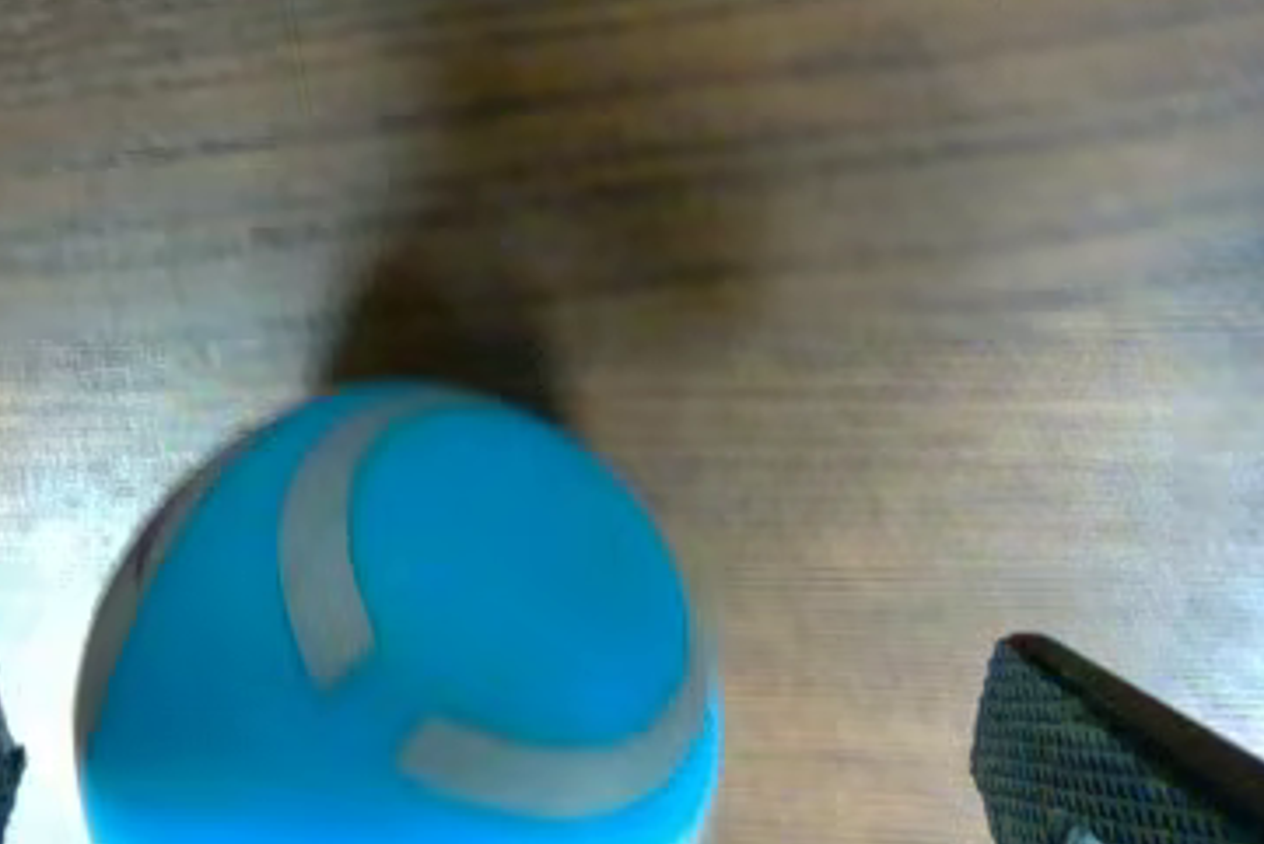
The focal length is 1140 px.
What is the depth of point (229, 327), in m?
0.13
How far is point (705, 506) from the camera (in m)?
0.13
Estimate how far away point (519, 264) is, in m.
0.12
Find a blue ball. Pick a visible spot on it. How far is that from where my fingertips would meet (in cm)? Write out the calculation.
Where the fingertips would meet: at (493, 702), depth ≈ 9.5 cm
Blue ball: at (404, 695), depth ≈ 8.5 cm
Ahead = object depth - fingertip depth = 8.5 - 9.5 = -1.0 cm
Right of the fingertips ≈ -0.7 cm
Down from the fingertips ≈ -0.4 cm
Distance = √(ahead² + right² + down²) = √((-1.0)² + (-0.7)² + (-0.4)²) = 1.3 cm
